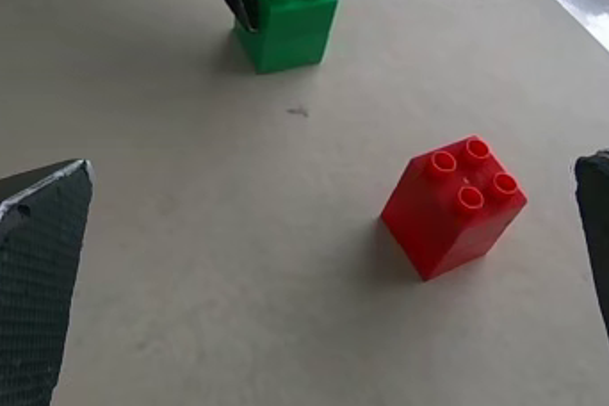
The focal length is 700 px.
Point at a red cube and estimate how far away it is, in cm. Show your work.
Location: (453, 203)
Endpoints: (397, 241), (505, 168)
Size in the image = √((505 - 397)² + (241 - 168)²) = 130 px
Real size ≈ 4.6 cm
Distance = focal length · real size / size in the image = 700 · 4.6 / 130 = 24.8 cm
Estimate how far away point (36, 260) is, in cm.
8.1
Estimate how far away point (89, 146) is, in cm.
25.2
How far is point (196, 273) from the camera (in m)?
0.226
